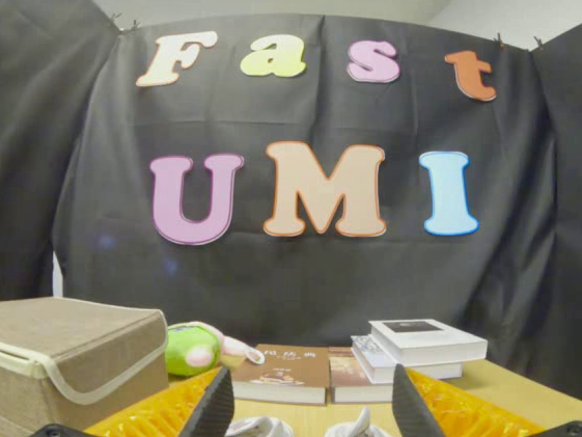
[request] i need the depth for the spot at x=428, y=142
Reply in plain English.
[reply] Roughly 107.6 cm.
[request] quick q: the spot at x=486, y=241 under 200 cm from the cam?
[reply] Yep
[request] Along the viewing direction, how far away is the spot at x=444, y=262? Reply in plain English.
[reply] Maybe 98.9 cm.
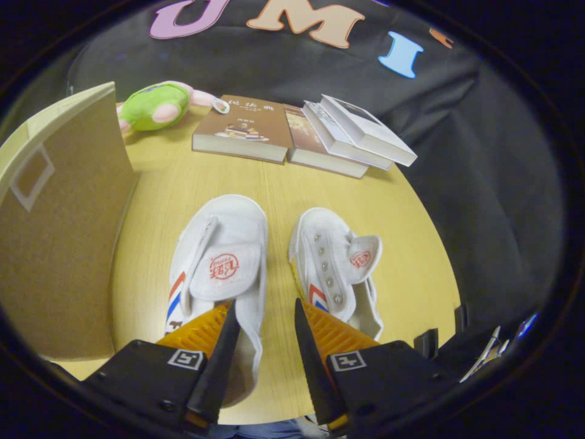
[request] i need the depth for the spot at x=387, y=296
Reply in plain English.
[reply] Roughly 25.4 cm.
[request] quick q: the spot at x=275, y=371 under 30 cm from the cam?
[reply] Yep
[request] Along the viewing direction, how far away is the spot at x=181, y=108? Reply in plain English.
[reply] Maybe 26.6 cm.
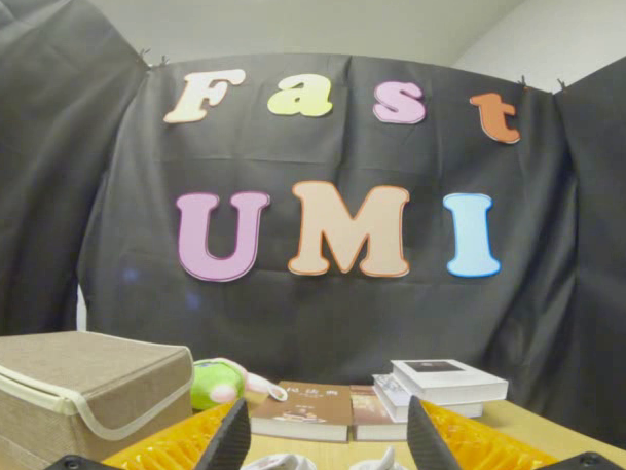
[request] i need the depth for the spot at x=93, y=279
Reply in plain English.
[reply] Roughly 105.5 cm.
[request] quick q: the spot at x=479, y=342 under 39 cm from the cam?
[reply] Nope
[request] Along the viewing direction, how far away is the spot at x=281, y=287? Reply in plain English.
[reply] Maybe 104.1 cm.
